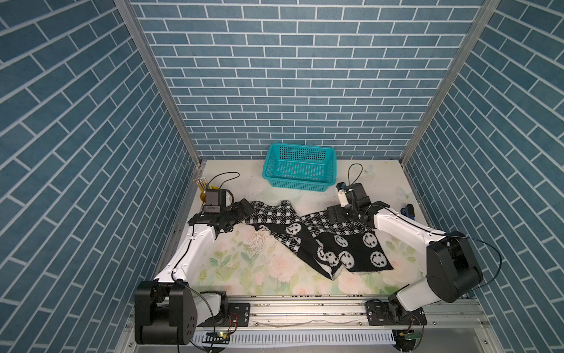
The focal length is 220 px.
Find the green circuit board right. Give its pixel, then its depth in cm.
(419, 335), 70.6 cm
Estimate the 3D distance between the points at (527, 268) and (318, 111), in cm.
89.4
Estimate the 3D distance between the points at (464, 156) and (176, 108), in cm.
124.1
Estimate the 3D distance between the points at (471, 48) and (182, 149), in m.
1.312
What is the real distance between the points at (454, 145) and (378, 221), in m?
0.567
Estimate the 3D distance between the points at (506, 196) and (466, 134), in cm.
26.9
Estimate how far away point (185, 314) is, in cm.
41.0
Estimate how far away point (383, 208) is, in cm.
63.7
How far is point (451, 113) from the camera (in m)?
0.904
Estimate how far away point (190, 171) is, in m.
1.193
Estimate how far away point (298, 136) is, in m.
1.150
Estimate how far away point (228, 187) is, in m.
1.113
